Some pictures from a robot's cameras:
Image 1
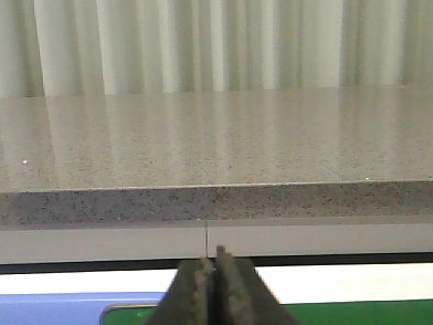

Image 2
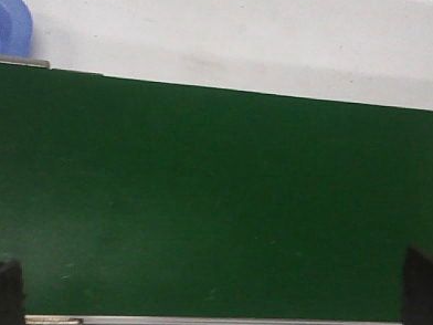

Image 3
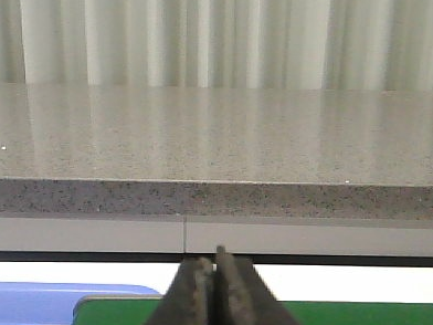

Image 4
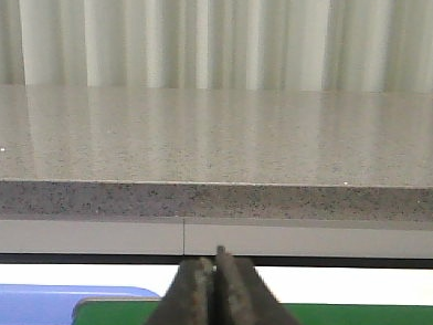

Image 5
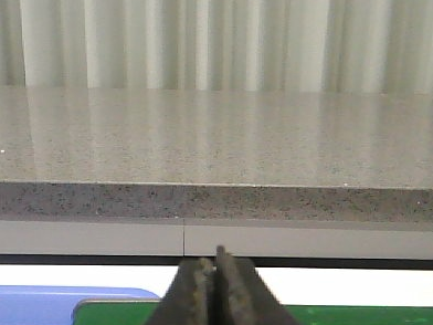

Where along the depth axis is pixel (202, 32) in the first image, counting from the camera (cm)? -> 108.7 cm
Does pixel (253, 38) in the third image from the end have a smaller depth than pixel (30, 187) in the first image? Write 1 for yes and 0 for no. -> 0
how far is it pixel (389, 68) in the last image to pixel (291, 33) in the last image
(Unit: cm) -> 20.5 cm
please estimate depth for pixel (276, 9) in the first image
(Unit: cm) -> 104.8 cm
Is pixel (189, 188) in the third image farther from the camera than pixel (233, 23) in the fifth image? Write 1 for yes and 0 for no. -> 0
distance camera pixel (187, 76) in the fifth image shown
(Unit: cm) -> 111.1 cm
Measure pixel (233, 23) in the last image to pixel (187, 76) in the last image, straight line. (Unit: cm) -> 14.0 cm
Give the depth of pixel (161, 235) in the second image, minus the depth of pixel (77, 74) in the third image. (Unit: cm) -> -79.9 cm
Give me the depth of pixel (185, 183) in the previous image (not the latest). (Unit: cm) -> 56.1 cm
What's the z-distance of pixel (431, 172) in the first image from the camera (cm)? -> 57.6 cm
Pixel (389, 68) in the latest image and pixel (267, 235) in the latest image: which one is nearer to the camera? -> pixel (267, 235) in the latest image
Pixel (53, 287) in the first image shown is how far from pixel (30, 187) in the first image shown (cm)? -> 11.0 cm
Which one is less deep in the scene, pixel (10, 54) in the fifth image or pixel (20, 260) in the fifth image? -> pixel (20, 260) in the fifth image
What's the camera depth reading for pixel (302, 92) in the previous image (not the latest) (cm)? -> 107.3 cm
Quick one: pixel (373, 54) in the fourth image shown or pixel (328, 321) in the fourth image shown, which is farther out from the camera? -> pixel (373, 54) in the fourth image shown
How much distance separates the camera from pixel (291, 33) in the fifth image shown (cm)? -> 107.3 cm
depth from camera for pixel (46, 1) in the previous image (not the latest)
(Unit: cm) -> 105.3 cm
